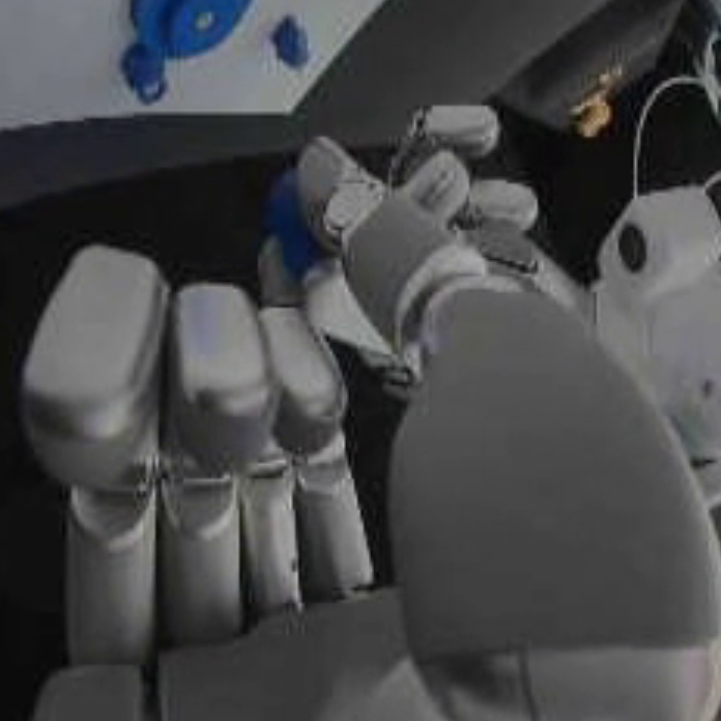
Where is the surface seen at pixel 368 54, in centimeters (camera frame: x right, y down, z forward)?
(0.6, -20.7, 31.9)

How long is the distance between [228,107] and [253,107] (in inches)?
1.00

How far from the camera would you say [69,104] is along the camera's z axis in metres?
0.170

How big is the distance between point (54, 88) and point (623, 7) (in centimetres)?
143.4

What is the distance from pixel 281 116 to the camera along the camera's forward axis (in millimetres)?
330

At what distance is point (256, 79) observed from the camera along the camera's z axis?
0.259 m

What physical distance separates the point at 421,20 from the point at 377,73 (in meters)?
0.061

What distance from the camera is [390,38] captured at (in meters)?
0.314

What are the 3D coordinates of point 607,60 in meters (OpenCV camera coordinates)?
(0.827, -0.808, 1.124)

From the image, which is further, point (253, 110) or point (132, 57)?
point (253, 110)

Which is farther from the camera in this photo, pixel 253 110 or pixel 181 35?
pixel 253 110

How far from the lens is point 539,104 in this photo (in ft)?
3.940

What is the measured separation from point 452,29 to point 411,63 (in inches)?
1.93

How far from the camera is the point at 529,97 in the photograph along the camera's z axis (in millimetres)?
1171

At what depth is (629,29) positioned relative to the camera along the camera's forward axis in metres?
0.995

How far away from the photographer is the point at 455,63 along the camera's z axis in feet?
1.411

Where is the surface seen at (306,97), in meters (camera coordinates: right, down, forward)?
(-0.047, -0.179, 0.329)

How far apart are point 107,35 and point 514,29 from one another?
44.1cm

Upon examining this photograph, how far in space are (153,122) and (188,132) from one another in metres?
0.037

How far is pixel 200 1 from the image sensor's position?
14.9 cm

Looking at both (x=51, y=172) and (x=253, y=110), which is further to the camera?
(x=253, y=110)
